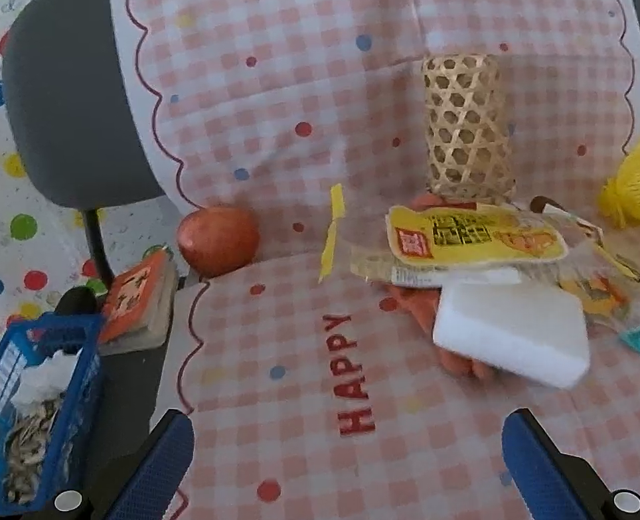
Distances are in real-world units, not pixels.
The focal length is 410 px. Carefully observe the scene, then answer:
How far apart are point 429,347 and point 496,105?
0.692ft

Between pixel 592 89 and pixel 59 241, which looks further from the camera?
pixel 59 241

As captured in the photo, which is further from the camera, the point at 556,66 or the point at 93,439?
the point at 556,66

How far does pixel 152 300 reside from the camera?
340 millimetres

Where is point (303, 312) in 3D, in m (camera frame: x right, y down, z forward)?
(-0.013, 0.043, 0.333)

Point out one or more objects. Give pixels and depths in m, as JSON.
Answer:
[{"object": "apple", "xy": [218, 247], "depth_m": 0.386}, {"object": "small book", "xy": [137, 300], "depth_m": 0.343}, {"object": "small teal scrap", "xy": [638, 341], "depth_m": 0.251}, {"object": "white foam block", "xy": [515, 333], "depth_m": 0.214}, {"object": "woven bamboo tube", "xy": [465, 131], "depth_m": 0.318}, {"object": "yellow snack wrapper", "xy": [475, 244], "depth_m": 0.257}]

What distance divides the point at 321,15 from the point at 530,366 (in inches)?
12.69

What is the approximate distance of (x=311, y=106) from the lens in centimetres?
35.5

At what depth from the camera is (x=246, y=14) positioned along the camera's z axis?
1.042 ft

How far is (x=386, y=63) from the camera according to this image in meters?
0.34

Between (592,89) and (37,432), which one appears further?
(592,89)

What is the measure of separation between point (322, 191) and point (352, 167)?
40mm

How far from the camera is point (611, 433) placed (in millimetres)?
197

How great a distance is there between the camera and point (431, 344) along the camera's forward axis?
27.7 centimetres

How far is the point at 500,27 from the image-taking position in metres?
0.34

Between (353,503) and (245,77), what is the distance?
343 mm

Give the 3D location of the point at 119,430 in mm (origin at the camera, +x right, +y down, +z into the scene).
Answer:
(-153, 122, 262)

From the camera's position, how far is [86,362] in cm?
24.8
